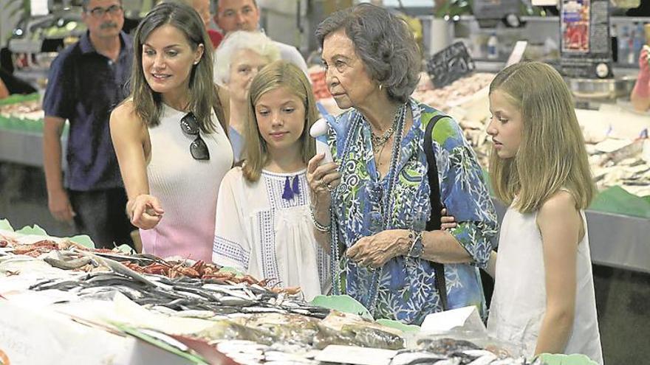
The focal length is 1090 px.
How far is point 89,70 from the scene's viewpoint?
5207mm

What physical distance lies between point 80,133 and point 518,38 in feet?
9.52

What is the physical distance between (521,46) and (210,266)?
11.6ft

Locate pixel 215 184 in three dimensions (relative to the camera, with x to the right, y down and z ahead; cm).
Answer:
(-36, 1, 361)

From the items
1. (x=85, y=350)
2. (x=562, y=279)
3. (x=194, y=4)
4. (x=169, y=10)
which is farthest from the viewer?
(x=194, y=4)

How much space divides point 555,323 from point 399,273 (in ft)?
1.72

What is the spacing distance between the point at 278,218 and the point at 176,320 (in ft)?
4.30

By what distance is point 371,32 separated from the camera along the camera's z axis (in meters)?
2.88

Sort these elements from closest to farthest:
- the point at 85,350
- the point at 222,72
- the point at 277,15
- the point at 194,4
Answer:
the point at 85,350
the point at 222,72
the point at 194,4
the point at 277,15

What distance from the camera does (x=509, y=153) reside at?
2.80 m

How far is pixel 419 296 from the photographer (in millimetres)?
3006

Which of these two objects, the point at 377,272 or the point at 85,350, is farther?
the point at 377,272

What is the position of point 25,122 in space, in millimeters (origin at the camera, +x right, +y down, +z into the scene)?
(-1921, -384, 6977)

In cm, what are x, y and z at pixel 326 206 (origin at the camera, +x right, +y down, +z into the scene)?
(1, 7, 304)

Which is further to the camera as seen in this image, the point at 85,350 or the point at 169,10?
the point at 169,10

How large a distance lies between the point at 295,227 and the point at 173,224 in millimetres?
465

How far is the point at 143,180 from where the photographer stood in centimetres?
338

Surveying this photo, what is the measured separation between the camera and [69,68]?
5195 mm

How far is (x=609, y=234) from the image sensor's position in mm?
4340

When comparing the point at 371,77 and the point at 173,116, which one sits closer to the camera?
the point at 371,77

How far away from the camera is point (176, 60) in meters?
3.55

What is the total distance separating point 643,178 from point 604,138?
47 cm

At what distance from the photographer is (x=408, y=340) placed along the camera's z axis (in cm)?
206
